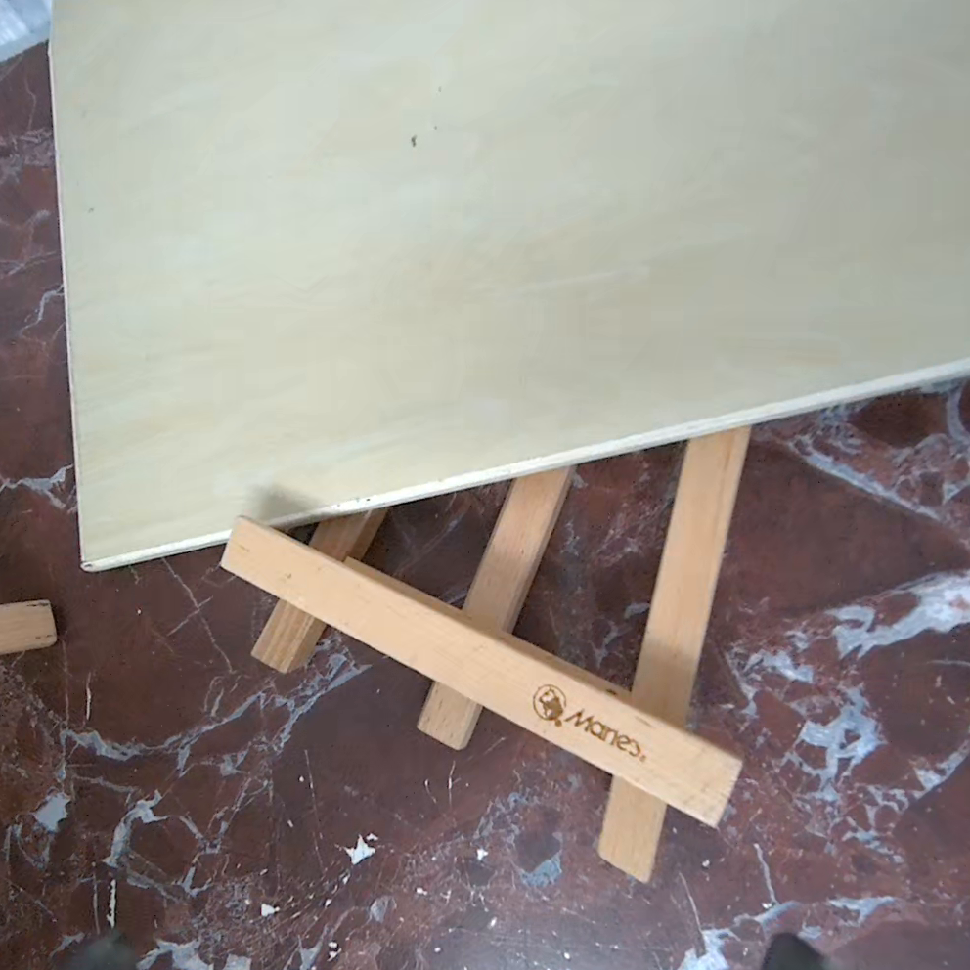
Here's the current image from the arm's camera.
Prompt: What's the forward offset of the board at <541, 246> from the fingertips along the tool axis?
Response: 19.9 cm

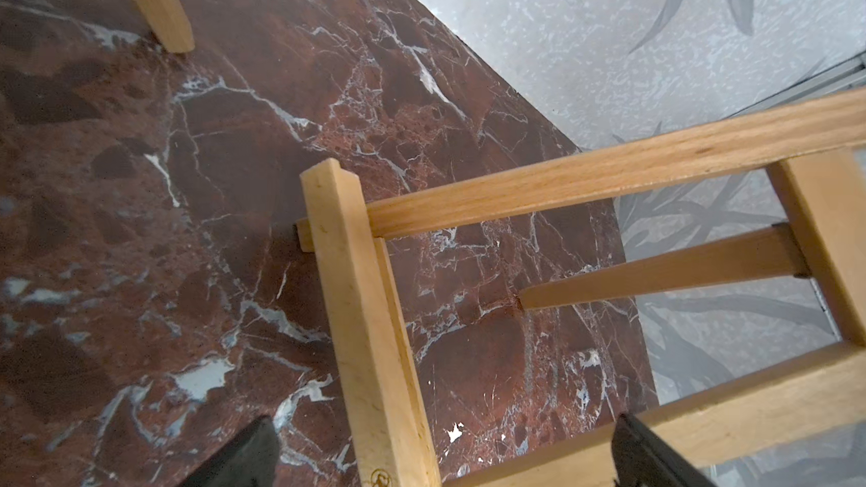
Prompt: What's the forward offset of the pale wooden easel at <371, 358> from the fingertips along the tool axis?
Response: 5.1 cm

